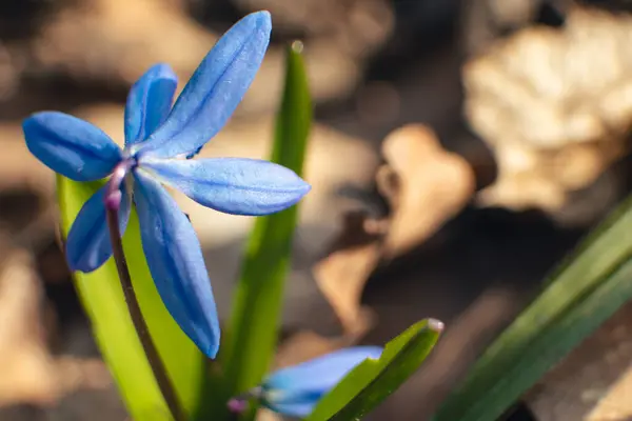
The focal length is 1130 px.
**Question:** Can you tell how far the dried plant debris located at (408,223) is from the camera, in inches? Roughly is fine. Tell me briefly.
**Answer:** It's 6 in away.

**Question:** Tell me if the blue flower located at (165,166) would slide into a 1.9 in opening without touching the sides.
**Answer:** yes

